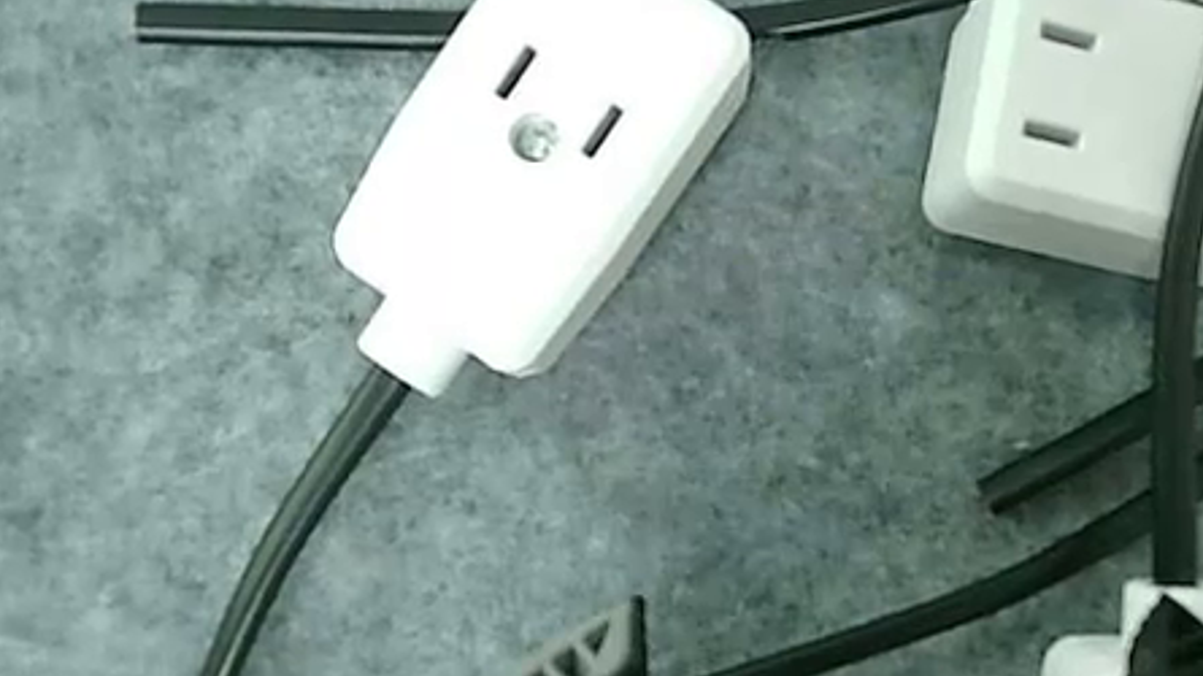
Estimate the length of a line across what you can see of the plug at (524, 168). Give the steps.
True size ≈ 2.6 cm
Edges: (414, 94), (641, 247)
Apparent size = √((641 − 414)² + (247 − 94)²) = 274 px
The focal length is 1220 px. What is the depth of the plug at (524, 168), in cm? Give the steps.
Depth = focal length × true size / apparent size = 1220 × 2.6 / 274 = 11.6 cm
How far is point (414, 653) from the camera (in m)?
0.132
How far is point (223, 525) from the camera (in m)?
0.130
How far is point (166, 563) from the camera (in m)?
0.130
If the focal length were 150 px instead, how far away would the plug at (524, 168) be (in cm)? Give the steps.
Depth = focal length × true size / apparent size = 150 × 2.6 / 274 = 1.4 cm
